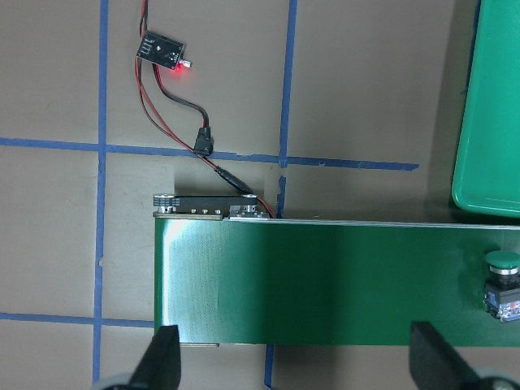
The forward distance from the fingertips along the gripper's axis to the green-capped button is 0.277 m.
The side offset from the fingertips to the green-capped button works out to 0.264 m right.
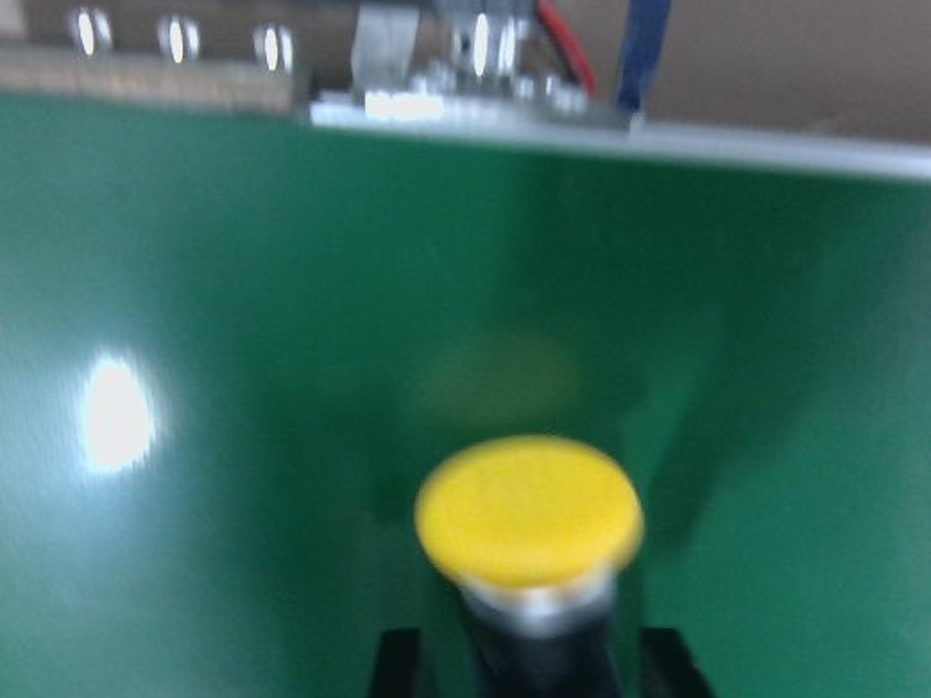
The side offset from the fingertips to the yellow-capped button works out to 0.002 m left.
